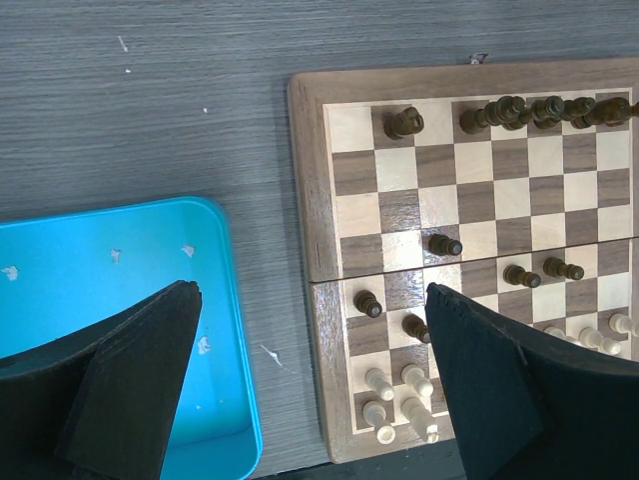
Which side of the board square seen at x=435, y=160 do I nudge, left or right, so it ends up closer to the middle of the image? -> Right.
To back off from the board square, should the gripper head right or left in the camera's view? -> Left.
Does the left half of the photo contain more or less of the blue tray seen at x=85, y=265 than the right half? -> More.
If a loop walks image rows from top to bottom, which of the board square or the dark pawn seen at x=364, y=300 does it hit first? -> The board square.
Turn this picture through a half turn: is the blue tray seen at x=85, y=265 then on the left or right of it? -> Right.
